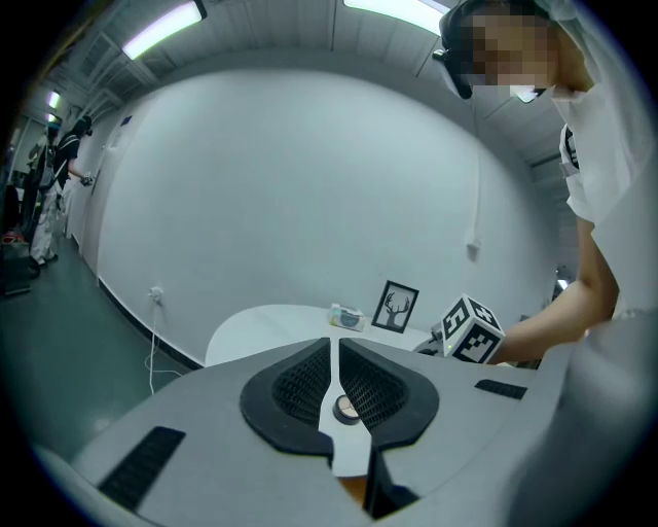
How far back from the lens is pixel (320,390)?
About 8.7 cm.
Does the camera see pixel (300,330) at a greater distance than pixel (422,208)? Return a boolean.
False
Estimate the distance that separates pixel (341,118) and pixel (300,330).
About 102.4 cm.
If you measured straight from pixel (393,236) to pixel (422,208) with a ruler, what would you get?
About 22.9 cm.
